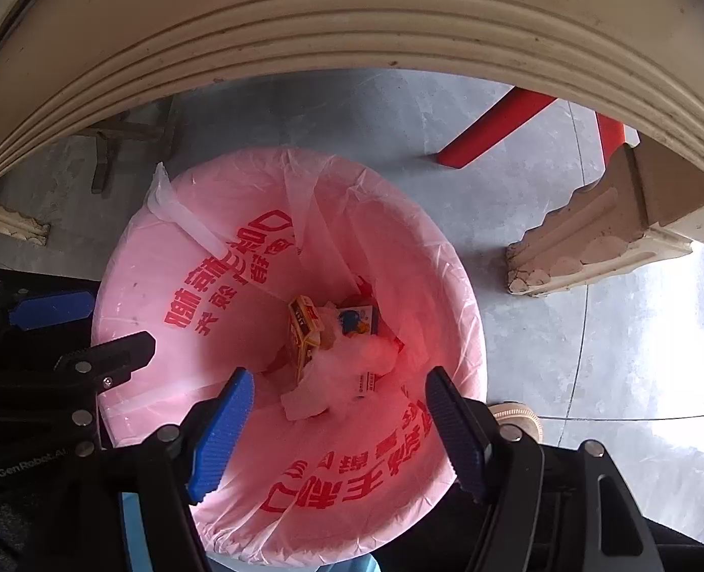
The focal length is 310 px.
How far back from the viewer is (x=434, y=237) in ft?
0.478

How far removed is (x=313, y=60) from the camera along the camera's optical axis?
3.07 inches

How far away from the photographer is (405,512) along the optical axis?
0.417ft

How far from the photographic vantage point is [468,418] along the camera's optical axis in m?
0.084

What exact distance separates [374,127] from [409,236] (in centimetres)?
39.0

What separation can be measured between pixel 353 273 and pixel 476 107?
0.395 metres

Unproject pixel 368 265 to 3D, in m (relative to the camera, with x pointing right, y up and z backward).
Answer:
(0.013, 0.017, -0.258)

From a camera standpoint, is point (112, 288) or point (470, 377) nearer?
point (470, 377)

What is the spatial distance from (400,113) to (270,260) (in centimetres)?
35.2

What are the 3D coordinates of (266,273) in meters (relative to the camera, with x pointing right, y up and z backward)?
(-0.086, 0.013, -0.306)

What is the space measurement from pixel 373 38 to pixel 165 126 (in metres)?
0.644

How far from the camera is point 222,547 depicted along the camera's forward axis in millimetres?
132

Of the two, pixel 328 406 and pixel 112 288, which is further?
pixel 328 406

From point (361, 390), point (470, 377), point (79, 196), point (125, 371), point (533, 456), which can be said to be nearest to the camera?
point (533, 456)

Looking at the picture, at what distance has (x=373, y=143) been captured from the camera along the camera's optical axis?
45.8 cm

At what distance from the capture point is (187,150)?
51.1 cm

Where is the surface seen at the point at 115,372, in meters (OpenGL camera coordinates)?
(-0.096, -0.035, -0.096)

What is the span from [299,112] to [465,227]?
13.56 inches

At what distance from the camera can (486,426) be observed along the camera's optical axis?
0.261ft

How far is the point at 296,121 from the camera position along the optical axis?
1.588 ft

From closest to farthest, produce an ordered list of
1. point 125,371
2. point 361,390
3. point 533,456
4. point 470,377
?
point 533,456
point 125,371
point 470,377
point 361,390

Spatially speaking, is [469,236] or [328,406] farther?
[469,236]

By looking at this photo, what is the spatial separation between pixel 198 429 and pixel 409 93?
566 mm
